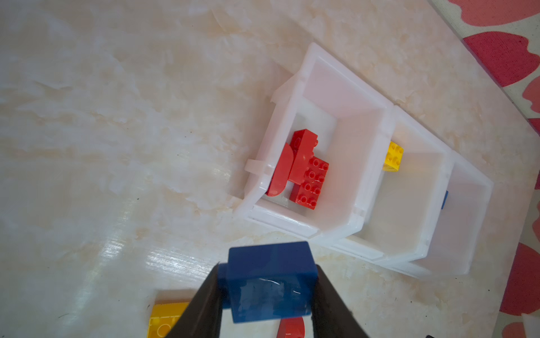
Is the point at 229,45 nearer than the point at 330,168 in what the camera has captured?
Yes

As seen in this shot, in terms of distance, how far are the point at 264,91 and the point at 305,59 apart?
0.079m

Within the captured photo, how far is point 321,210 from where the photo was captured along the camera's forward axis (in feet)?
0.818

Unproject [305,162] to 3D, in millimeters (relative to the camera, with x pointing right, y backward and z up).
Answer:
(48, -236, 3)

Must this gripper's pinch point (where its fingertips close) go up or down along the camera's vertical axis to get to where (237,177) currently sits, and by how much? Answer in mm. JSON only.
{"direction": "up", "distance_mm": 37}

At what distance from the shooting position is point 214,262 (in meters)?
0.239

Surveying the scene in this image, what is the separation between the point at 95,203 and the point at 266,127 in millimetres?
205

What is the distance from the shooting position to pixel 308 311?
3.37 inches

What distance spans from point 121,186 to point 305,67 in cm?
22.3

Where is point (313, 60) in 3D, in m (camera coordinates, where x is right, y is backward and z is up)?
(0.046, -0.183, 0.095)

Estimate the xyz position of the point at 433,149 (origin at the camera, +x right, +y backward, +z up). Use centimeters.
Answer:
(22.7, -25.6, 2.0)

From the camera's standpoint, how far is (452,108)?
379 mm

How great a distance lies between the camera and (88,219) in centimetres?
19.5

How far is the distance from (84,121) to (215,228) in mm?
172

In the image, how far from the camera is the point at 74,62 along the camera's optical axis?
18.5cm

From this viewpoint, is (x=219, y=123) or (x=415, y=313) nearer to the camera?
(x=219, y=123)

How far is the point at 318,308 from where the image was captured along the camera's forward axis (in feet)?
0.249

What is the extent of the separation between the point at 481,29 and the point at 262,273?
612 millimetres

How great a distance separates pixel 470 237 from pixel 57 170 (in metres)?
0.540

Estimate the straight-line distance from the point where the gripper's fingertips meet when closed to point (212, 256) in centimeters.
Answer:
16.9

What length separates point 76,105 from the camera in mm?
187

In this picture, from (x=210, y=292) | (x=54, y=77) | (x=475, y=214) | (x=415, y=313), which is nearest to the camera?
(x=210, y=292)

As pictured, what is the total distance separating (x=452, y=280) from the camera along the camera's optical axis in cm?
40.9

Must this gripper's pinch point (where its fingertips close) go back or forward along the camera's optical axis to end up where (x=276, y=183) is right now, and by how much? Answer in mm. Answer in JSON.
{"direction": "forward", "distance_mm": 131}

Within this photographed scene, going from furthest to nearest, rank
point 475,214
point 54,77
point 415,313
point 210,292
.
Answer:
point 415,313 → point 475,214 → point 54,77 → point 210,292

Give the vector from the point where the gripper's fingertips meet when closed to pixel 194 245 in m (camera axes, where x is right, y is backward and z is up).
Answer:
(-0.087, -0.137, -0.041)

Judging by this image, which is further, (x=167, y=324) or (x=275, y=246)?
(x=167, y=324)
